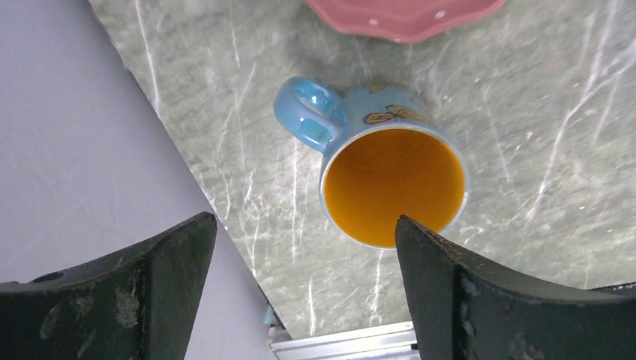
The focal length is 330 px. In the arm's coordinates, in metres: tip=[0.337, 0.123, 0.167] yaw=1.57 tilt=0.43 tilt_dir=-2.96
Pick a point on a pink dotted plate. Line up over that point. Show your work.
Pink dotted plate: pixel (398, 20)
Where the gripper would land: (326, 122)
Error right in the image ≈ 0.049 m
Error up in the image ≈ 0.084 m
Image right, in the arm's axes = (cos(yaw), sin(yaw)) = (cos(1.57), sin(1.57)) = (0.001, 1.000)
Image up, in the arm's axes = (-sin(yaw), cos(yaw)) = (-1.000, 0.001)
Move = error right * image right + error up * image up = 0.049 * (0.001, 1.000) + 0.084 * (-1.000, 0.001) = (-0.084, 0.049) m
Goal = tip + move = (0.337, 0.123) + (-0.084, 0.049) = (0.253, 0.172) m
Distance to move = sqrt((-0.084)^2 + 0.049^2) = 0.097 m
Already lined up (within 0.02 m)? 0.097 >= 0.02, so no
